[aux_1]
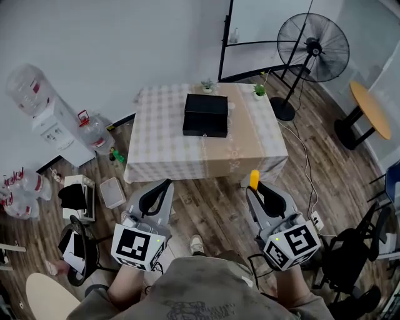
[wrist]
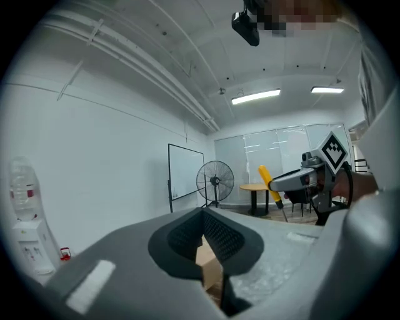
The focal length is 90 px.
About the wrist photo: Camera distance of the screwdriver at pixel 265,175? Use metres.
0.18

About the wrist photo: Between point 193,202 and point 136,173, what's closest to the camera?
point 136,173

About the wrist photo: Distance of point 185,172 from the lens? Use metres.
1.57

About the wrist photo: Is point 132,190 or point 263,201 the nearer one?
point 132,190

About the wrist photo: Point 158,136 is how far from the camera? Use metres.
1.47

